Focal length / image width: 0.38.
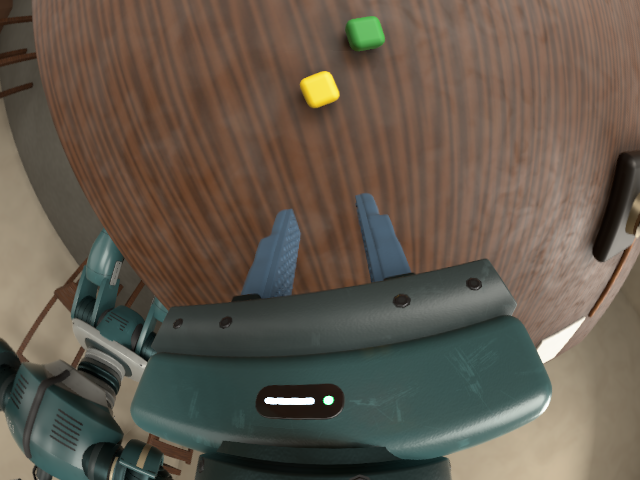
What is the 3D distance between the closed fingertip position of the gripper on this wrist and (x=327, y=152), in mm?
82

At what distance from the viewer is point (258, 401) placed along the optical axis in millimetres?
42

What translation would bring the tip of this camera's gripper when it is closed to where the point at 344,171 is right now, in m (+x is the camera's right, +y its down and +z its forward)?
(0.018, -0.047, 0.064)

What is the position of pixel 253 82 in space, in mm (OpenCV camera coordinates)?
(-56, -133, 169)

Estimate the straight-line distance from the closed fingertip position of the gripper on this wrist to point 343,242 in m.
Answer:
0.11

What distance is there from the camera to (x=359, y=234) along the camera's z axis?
255 millimetres

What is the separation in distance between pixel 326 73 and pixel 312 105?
2.7cm

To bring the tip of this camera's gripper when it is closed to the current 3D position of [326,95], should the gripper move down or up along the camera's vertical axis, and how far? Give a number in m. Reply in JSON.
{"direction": "up", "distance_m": 0.091}

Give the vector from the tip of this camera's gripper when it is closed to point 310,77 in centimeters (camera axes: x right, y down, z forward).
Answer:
(-1.1, -10.4, -0.2)

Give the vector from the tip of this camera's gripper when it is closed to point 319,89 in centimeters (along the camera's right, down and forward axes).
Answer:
(-0.5, -9.5, 0.2)

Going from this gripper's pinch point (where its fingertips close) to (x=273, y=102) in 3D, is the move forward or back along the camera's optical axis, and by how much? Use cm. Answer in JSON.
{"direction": "forward", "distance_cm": 2.8}

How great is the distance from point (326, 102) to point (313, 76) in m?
0.02

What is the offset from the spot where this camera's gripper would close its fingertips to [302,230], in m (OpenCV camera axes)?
(-0.023, 0.006, 0.102)

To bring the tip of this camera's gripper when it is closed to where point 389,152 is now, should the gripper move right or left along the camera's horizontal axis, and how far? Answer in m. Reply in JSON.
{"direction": "right", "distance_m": 0.059}

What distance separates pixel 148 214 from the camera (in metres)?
0.24

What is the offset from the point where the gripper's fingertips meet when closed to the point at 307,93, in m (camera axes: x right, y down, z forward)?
(-0.013, -0.093, 0.004)

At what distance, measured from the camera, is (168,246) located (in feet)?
0.89

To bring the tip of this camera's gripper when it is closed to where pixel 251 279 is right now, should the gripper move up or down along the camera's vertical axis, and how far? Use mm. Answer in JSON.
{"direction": "down", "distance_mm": 33}

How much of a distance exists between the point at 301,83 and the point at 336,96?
2.8 centimetres

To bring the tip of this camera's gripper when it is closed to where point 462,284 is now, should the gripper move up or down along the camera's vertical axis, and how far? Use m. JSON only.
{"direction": "down", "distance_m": 0.027}
